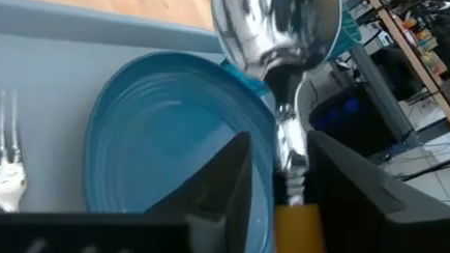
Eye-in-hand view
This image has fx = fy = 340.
Input: the depth at the spoon located at (286, 2)? In centimeters, please. Answer in a sentence.
Output: The camera is 11.2 cm from the spoon located at (286, 2).
Input: How far should the hand move laterally to line up with the fork located at (3, 179)? In centimeters, please. Tell me briefly.
Output: Should be 15.0 cm to the left.
Input: The gripper should point straight at the orange handle located at (298, 232). How far must it move in each in-plane direction? In centimeters, please. Reply in plain English.
Output: 0.3 cm to the right and 0.8 cm down in the gripper's frame.
Input: How much does the wrist need to advance for the fingertips to be even with the fork located at (3, 179)? In centimeters, please. Tell me briefly.
Output: Estimated 6.4 cm.
Input: Side offset from my fingertips to the spoon located at (286, 2)? In centimeters, please. Tell me briefly.
Output: Probably 0.3 cm to the right.
